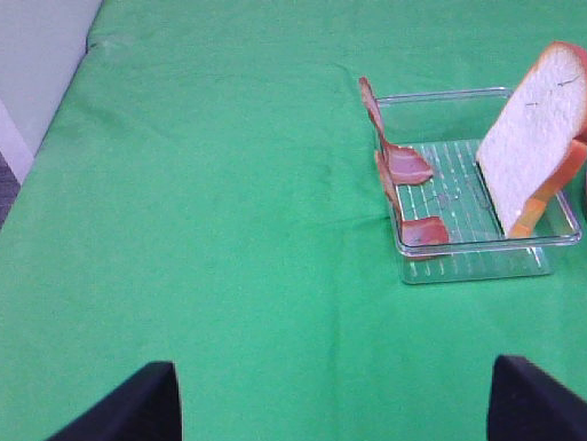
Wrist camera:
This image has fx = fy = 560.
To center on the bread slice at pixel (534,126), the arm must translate right.
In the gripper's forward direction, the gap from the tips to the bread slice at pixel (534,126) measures 343mm.
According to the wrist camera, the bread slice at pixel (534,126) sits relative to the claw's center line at 5mm up.
